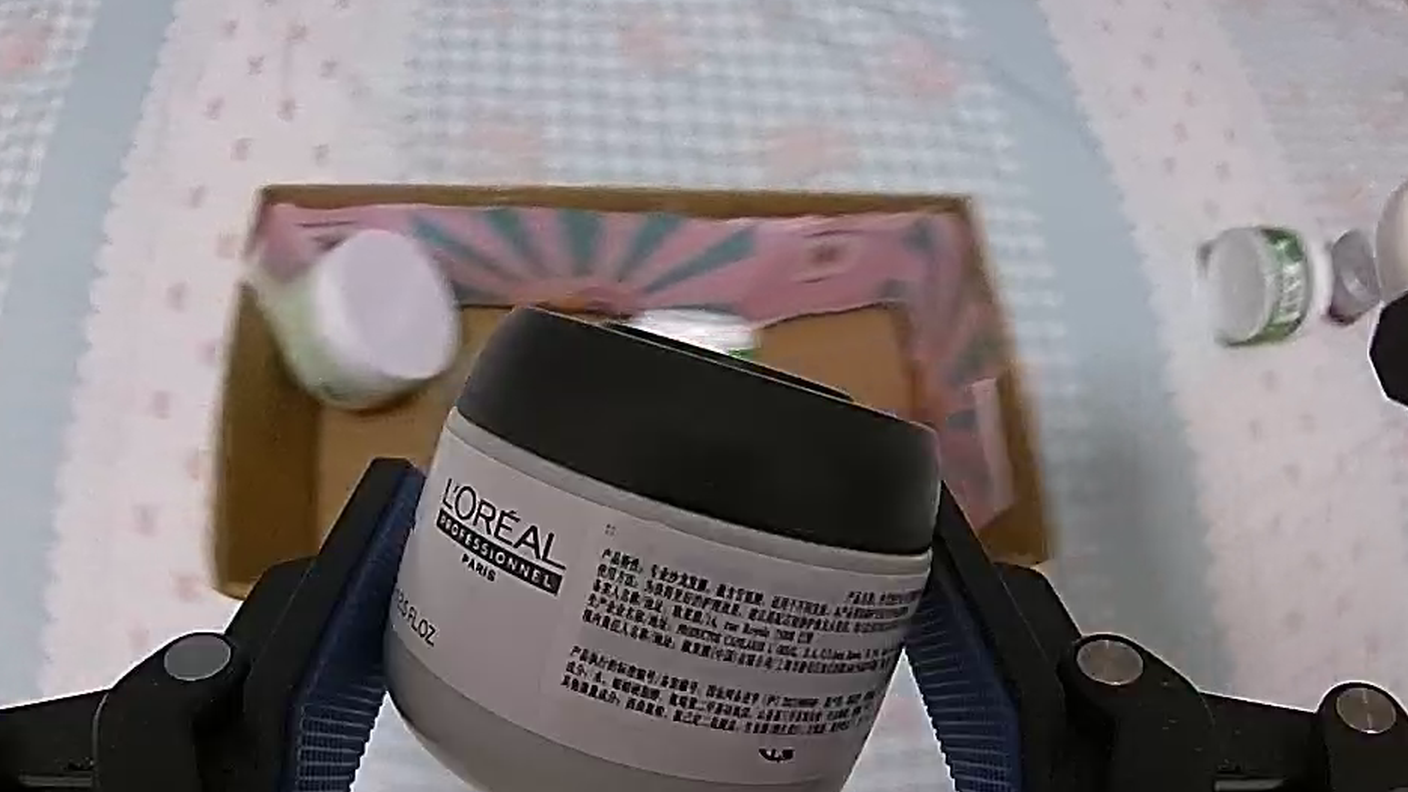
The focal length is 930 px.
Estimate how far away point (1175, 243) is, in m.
0.495
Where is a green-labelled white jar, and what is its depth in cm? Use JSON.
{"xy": [1262, 288], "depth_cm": 45.8}
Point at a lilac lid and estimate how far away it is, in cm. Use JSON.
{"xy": [366, 316], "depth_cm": 37.2}
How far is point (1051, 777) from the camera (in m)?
0.066
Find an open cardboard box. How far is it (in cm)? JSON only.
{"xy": [265, 438], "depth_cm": 35.1}
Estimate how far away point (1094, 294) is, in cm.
46.9
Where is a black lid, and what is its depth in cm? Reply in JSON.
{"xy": [700, 429], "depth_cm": 8.2}
